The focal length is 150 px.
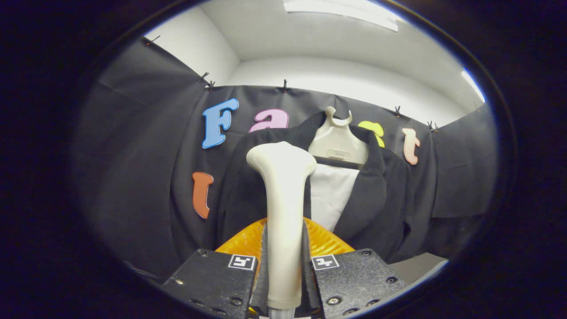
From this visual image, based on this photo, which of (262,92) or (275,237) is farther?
(262,92)

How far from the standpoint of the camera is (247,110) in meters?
0.787

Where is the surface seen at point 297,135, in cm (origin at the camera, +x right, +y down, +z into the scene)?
(1.7, -5.8, 23.9)

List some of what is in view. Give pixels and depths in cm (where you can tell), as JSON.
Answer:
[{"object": "hanger", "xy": [337, 141]}, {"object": "steamer", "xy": [282, 199], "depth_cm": 12.5}, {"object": "white shirt", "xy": [330, 195], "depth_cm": 21.2}]

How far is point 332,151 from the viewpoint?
24.2cm

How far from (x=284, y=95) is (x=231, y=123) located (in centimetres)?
38.1

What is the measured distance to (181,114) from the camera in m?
0.650

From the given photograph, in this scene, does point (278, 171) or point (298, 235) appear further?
point (278, 171)

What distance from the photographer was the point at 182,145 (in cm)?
68.2

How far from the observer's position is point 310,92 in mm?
800

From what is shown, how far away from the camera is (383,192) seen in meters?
0.191

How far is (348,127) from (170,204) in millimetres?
970

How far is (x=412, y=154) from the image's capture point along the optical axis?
65.8 centimetres

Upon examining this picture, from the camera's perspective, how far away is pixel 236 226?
0.641 ft

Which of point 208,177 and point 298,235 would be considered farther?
point 208,177

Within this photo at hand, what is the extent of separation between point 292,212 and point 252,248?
4.9 centimetres

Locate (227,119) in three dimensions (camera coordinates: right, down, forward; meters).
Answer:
(-0.351, -0.303, 0.755)

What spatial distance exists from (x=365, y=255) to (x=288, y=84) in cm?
112.4
